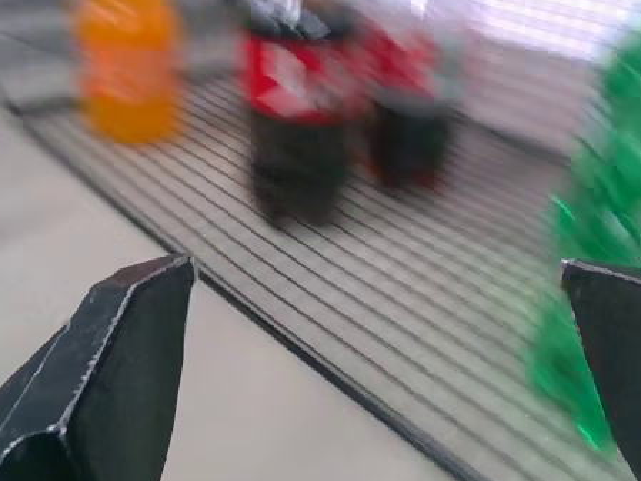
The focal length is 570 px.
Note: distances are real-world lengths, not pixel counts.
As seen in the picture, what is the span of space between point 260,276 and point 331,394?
7.7cm

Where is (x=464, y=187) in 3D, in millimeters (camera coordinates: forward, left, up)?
(360, -93, 34)

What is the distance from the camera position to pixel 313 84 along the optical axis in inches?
10.05

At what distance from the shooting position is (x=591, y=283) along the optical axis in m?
0.09

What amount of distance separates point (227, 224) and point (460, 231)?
130 mm

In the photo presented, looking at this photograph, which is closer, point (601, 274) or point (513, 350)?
point (601, 274)

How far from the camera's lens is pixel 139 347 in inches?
2.98

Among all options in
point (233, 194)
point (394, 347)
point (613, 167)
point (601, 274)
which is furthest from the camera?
point (233, 194)

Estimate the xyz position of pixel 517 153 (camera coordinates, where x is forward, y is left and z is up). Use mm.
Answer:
(397, -142, 62)

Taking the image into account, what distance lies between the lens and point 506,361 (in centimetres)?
23.7

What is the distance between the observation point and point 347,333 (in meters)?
0.24

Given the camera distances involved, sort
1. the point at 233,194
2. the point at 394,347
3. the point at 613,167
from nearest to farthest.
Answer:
the point at 613,167 < the point at 394,347 < the point at 233,194

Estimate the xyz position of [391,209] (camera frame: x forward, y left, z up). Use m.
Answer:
(0.332, -0.043, 0.018)

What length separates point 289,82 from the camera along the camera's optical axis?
0.26 metres

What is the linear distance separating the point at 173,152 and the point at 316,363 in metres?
0.20

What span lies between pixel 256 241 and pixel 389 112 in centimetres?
10.2

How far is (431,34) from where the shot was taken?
29.1cm

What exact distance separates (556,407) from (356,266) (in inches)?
4.39

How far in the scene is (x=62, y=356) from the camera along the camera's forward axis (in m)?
0.07

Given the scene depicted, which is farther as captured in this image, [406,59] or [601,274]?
[406,59]

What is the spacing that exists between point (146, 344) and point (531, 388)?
0.618 feet

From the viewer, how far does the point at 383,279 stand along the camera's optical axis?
277 mm
